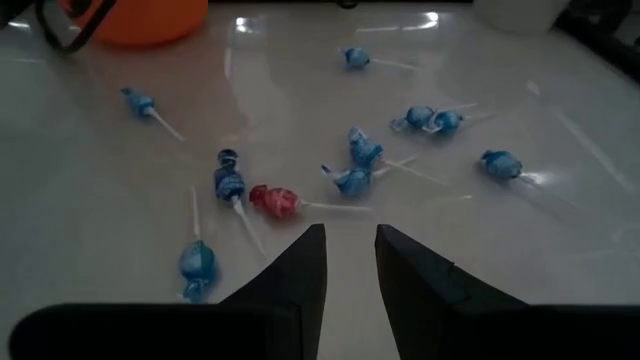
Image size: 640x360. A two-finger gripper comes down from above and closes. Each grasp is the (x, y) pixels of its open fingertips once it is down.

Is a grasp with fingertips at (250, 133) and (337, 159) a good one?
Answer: No

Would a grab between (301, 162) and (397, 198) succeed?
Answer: Yes

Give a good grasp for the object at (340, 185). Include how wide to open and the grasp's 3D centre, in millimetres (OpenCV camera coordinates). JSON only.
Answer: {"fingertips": [[307, 176], [387, 153]], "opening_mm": 69, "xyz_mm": [20, -13, 249]}

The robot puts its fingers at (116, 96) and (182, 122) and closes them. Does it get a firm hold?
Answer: Yes

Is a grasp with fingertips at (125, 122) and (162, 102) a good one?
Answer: Yes

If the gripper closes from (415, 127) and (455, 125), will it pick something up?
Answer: No

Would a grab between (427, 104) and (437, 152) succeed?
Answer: Yes

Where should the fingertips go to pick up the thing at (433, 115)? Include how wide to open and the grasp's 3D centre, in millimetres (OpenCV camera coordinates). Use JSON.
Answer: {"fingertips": [[399, 127], [470, 125]], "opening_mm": 67, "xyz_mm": [100, -49, 288]}

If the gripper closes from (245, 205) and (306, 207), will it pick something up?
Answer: No

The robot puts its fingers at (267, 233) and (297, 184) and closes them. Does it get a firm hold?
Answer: Yes

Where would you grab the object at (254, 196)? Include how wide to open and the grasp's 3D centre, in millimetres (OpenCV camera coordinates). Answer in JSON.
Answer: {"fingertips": [[265, 231], [285, 184]], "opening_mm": 41, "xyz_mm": [-32, 16, 222]}

